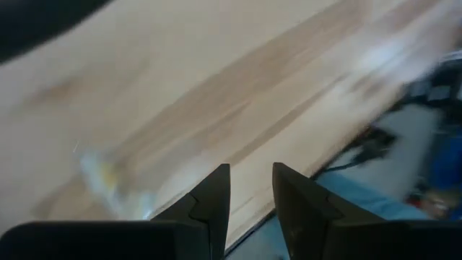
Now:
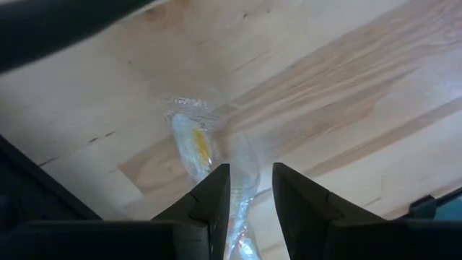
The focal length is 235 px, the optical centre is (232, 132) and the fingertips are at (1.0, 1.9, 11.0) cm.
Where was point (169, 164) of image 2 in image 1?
[76, 200]
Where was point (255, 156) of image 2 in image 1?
[151, 179]
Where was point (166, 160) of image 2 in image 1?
[72, 197]
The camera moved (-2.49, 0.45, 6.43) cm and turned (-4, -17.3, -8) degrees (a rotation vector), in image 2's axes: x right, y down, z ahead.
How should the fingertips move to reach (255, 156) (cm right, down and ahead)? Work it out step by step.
Match in image 1: (151, 179)
Lens distortion: small
Corrected for the turn = (151, 179) rotated by (4, 17.3, 8) degrees = (221, 154)
Disparity in x = 221 − 255 = -34 px
Pixels from centre = 221 − 232 = -11 px
Depth = (focal length × move right − pixels from centre × move ahead) / disparity = (235 × (-2.49) − (-11) × 6.43) / (-34) = (-585.15 − (-70.73)) / (-34) = -514.42 / (-34) = 15.1 cm
Right of the camera = (x − centre x) × depth / focal length = (255 − 232) × 15.1 / 235 = 1.5 cm
Down from the camera = (y − centre y) × depth / focal length = (156 − 132) × 15.1 / 235 = 1.5 cm
From the fingertips = (right, down, depth) − fingertips = (1.5, 1.5, 15.1) − (1.0, 1.9, 11.0) = (0.5, -0.4, 4.1) cm
Between the fingers? no
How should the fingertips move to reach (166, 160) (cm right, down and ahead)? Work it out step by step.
Match in image 1: (72, 197)
Lens distortion: small
Corrected for the turn = (72, 197) rotated by (4, 17.3, 8) degrees = (157, 157)
Disparity in x = 157 − 166 = -9 px, too small to triangulate
Depth ≈ 13.5 cm
Right of the camera = (x − centre x) × depth / focal length = (166 − 232) × 13.5 / 235 = -3.8 cm
Down from the camera = (y − centre y) × depth / focal length = (160 − 132) × 13.5 / 235 = 1.6 cm
From the fingertips = (right, down, depth) − fingertips = (-3.8, 1.6, 13.5) − (1.0, 1.9, 11.0) = (-4.8, -0.3, 2.5) cm
Between the fingers? no
